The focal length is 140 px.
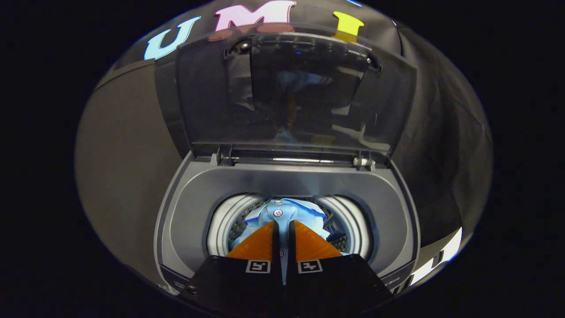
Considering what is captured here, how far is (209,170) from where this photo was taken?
193 millimetres

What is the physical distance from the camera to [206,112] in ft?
0.53

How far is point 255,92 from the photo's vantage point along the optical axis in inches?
5.78

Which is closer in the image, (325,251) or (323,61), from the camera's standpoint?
(325,251)

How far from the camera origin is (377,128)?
0.17 metres

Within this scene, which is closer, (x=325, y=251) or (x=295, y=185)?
(x=325, y=251)

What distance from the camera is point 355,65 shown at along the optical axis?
0.371 ft

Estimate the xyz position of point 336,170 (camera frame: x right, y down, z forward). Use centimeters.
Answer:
(7.4, 0.9, 19.9)

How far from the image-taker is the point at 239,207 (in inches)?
8.82

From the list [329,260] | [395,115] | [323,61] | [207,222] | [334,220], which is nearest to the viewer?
[329,260]

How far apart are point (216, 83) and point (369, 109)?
0.20 metres

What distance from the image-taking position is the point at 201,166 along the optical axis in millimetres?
197

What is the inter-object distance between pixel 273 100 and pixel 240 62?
0.226 feet

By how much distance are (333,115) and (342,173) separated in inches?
3.67

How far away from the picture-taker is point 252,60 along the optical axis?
4.52 inches

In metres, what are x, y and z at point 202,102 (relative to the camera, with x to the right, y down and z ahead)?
(-0.108, -0.093, 0.149)

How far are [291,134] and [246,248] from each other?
0.16 meters
